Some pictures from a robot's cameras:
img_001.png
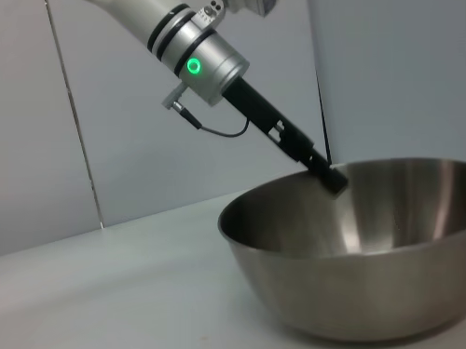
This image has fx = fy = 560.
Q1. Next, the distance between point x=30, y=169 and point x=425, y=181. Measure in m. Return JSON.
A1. {"estimate_m": 0.572}

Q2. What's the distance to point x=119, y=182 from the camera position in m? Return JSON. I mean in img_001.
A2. {"estimate_m": 0.885}

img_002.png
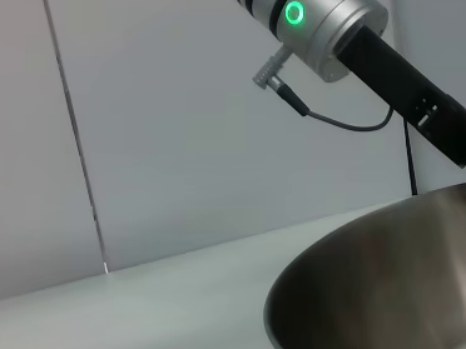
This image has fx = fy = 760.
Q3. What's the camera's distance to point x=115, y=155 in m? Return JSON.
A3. {"estimate_m": 0.876}

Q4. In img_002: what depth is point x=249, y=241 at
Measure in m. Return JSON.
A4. {"estimate_m": 0.928}

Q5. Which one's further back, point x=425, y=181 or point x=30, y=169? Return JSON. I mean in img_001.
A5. {"estimate": "point x=30, y=169"}

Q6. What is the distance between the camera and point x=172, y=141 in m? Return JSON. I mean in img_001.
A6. {"estimate_m": 0.897}

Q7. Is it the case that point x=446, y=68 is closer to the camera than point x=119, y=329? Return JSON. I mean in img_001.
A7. {"estimate": false}

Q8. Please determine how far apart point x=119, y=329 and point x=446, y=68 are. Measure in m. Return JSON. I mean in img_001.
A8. {"estimate_m": 0.487}

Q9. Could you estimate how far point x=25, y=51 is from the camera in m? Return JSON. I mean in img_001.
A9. {"estimate_m": 0.804}

